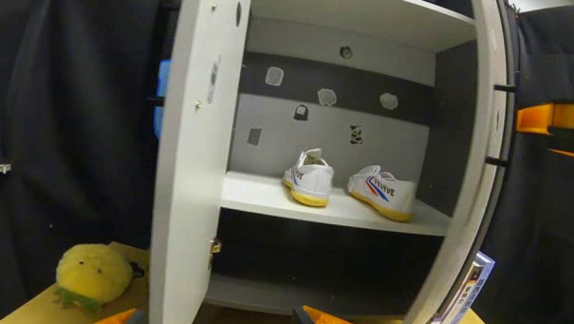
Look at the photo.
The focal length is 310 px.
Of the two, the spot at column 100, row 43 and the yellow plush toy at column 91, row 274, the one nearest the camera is the yellow plush toy at column 91, row 274.
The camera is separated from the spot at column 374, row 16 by 583 mm.
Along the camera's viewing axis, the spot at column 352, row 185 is 652 mm out.
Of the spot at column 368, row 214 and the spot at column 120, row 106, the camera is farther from the spot at column 120, row 106.
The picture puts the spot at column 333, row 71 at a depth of 716 mm.
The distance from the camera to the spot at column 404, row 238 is 726 mm.
